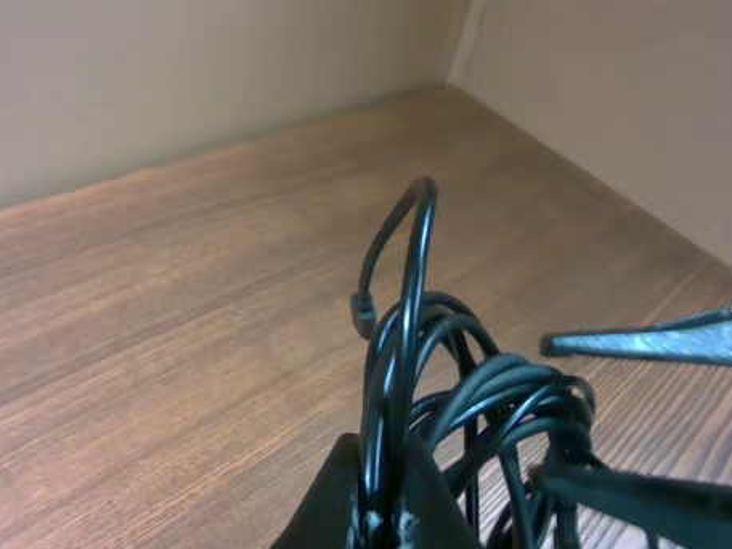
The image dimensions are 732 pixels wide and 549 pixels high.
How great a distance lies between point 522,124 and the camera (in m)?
0.87

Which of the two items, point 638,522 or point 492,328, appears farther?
point 492,328

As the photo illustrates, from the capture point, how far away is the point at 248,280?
0.55 m

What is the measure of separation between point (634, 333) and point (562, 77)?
766mm

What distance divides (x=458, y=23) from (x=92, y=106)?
1.933 feet

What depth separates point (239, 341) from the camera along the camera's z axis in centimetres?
49.2

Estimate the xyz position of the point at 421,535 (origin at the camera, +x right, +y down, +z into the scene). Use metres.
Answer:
(0.006, 0.030, 0.060)

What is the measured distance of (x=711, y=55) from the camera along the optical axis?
2.054ft

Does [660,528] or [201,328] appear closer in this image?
[660,528]

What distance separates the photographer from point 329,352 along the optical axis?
1.636ft

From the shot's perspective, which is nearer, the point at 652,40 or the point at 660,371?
the point at 660,371

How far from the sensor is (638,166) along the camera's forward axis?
745 mm

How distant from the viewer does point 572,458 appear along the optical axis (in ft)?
0.47

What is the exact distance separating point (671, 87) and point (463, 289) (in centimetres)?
40.9

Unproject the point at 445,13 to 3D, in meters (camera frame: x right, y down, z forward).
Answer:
(0.128, -0.419, 0.831)

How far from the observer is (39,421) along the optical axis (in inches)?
16.21

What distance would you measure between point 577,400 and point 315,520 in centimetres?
9.4

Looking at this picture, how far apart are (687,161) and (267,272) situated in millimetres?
582

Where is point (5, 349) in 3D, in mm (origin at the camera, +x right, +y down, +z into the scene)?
(-306, 64, 449)

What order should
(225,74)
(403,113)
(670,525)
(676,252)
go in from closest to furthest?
(670,525), (225,74), (676,252), (403,113)

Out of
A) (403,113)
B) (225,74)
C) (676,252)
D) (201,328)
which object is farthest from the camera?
(403,113)

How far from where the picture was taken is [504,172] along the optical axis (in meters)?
0.77

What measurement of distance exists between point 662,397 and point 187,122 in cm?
63.1
